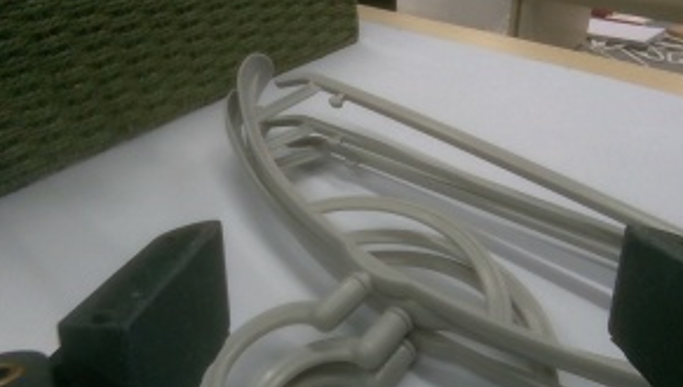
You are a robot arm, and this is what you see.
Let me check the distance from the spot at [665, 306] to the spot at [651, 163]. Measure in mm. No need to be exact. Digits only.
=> 283
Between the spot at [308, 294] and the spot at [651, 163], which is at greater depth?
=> spot at [651, 163]
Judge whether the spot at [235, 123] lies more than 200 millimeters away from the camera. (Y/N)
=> Y
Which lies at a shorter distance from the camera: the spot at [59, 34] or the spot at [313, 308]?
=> spot at [313, 308]
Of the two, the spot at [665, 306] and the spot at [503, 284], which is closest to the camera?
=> spot at [665, 306]
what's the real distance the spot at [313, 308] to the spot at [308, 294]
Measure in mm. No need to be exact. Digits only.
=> 48
